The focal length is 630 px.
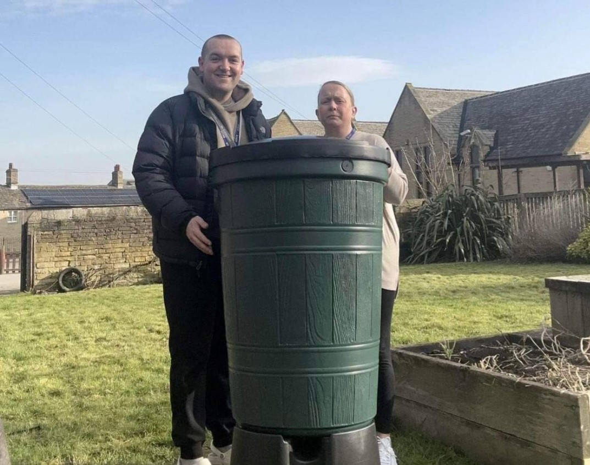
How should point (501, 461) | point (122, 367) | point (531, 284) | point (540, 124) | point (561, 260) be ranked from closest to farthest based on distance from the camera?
point (501, 461) < point (122, 367) < point (531, 284) < point (561, 260) < point (540, 124)

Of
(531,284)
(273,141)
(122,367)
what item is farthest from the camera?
(531,284)

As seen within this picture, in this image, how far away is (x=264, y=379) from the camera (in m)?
2.04

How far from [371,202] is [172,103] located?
1.05 meters

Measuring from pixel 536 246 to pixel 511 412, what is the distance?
1087 centimetres

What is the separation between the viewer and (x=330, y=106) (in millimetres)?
2637

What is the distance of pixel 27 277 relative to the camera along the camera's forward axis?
11930 millimetres

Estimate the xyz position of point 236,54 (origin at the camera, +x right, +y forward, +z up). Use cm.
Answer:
(-25, 268, 76)

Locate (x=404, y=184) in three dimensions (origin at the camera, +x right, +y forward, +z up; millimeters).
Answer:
(450, 2570, 197)

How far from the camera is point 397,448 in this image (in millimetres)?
2928

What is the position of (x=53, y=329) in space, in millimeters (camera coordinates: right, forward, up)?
(-2698, 6977, -1085)

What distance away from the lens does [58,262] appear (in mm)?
12227

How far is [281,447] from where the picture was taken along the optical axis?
2.02 m

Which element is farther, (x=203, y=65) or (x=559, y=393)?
(x=203, y=65)

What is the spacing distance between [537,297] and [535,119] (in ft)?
56.4

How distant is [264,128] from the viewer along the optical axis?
9.73 feet

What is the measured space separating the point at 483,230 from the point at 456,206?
2.64 feet

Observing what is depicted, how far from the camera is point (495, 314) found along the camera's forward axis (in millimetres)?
6594

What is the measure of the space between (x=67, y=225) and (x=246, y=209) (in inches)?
439

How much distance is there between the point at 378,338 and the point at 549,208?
1200cm

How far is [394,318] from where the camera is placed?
6539 millimetres

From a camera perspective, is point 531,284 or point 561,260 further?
point 561,260
